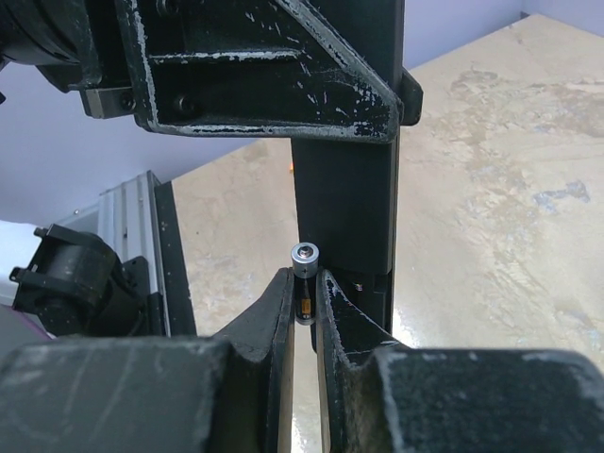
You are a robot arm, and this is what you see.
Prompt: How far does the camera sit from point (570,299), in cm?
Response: 34 centimetres.

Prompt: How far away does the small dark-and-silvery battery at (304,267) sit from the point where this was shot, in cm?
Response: 13 centimetres.

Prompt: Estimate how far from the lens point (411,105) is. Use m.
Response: 0.11 metres.

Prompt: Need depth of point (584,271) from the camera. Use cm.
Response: 35 centimetres.

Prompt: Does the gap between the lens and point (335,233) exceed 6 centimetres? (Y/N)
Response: Y.

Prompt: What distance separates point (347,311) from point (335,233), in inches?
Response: 2 inches.

